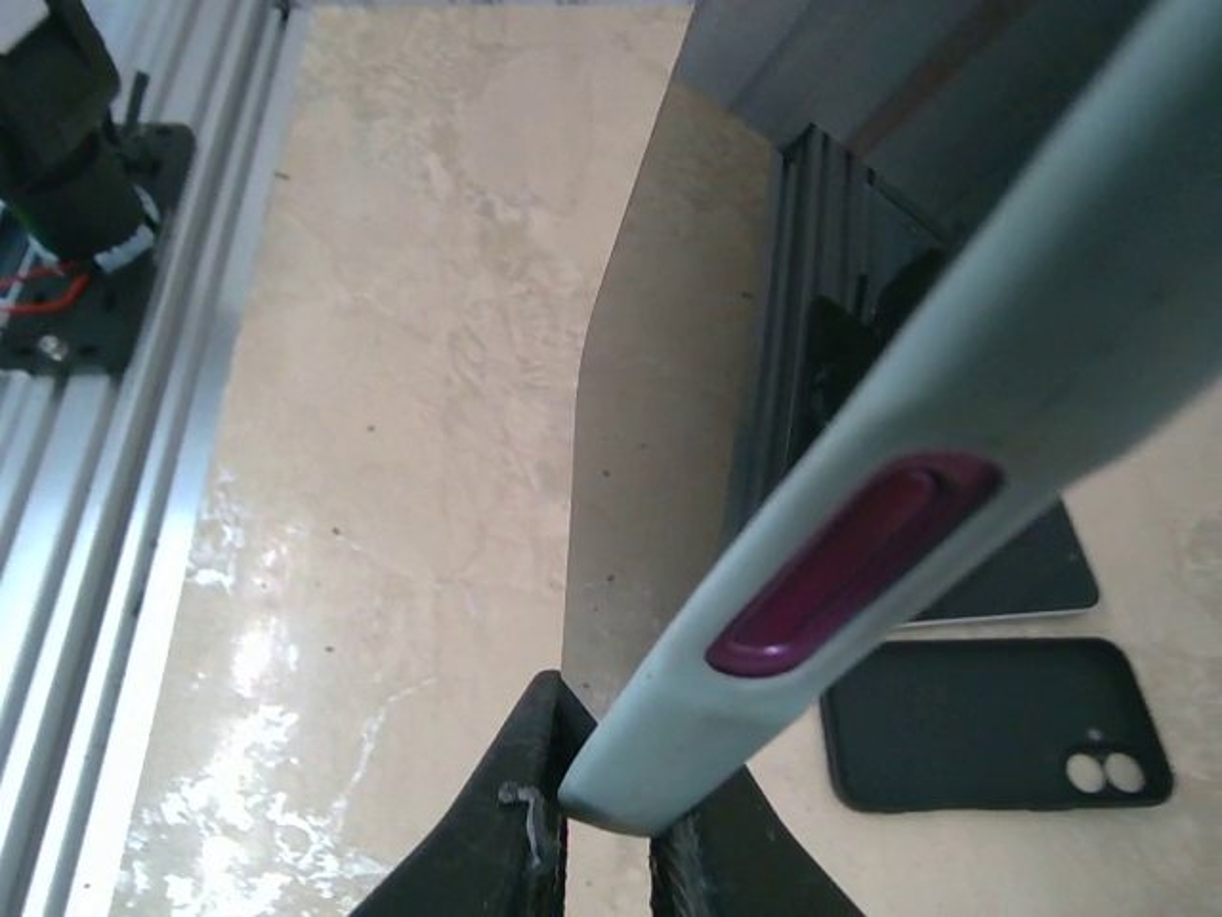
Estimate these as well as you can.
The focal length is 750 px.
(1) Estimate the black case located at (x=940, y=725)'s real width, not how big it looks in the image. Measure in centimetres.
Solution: 7.4 cm
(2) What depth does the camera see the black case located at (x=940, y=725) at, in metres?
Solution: 0.341 m
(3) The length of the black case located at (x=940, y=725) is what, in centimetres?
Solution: 15.1 cm
